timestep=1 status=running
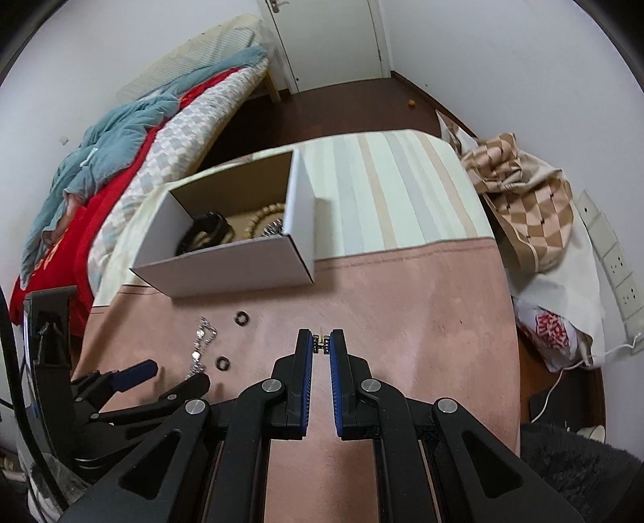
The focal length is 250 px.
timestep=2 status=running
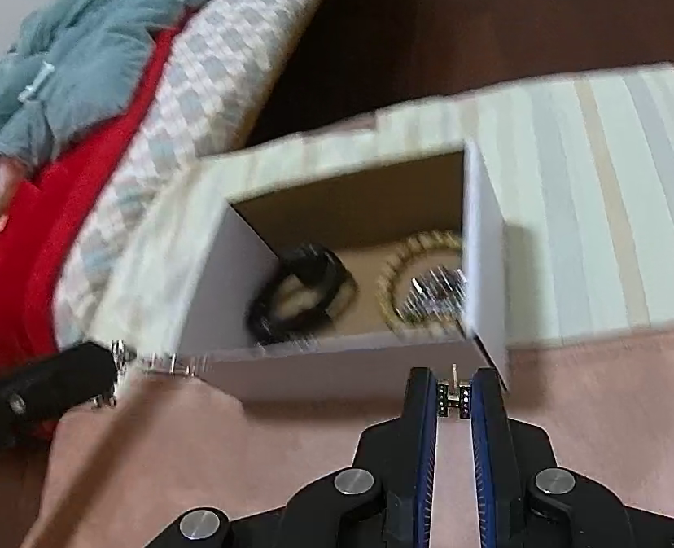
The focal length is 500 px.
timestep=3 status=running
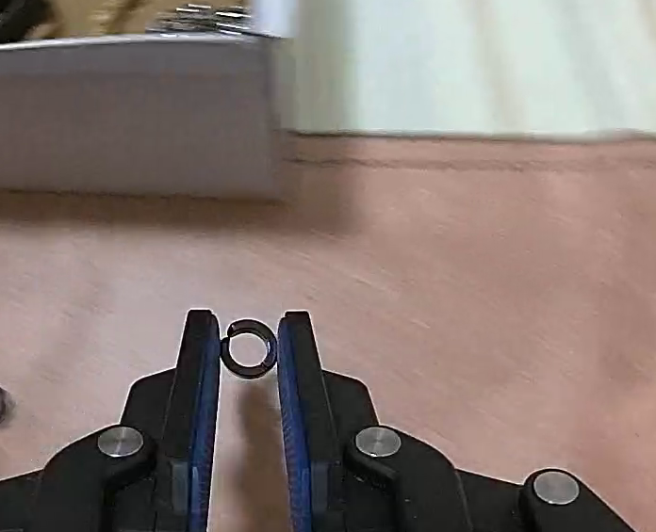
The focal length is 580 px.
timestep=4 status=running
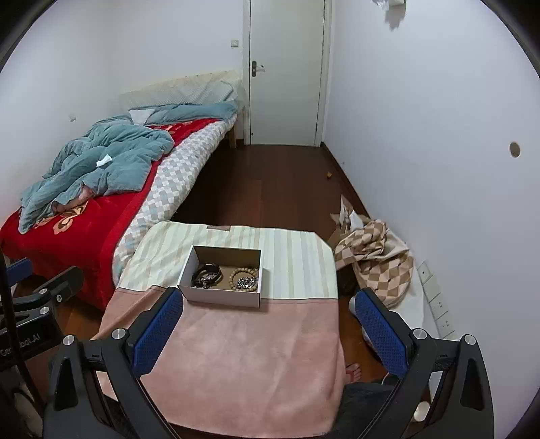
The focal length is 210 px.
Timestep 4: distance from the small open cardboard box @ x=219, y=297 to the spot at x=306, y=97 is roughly 2.30 m
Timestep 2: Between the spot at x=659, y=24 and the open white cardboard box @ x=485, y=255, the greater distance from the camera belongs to the spot at x=659, y=24.
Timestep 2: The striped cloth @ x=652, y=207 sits 0.26 m from the camera.
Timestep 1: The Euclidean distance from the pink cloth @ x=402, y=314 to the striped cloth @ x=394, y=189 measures 0.15 m.
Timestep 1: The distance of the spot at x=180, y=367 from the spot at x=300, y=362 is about 0.18 m.
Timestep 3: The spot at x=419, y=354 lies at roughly 0.16 m from the camera.
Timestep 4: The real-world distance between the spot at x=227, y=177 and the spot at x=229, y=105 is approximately 0.74 m.
